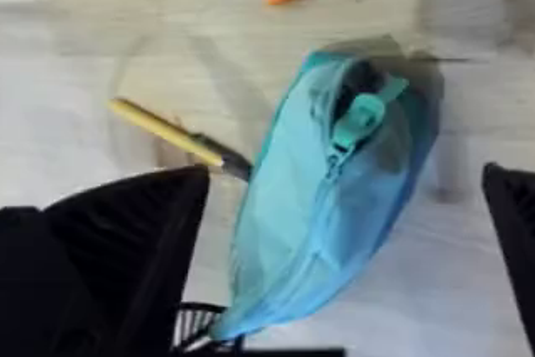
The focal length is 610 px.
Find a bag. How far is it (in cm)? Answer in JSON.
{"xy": [329, 218], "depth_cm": 30.6}
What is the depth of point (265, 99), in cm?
40.6
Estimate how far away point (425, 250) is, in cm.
38.9
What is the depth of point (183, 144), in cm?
45.2
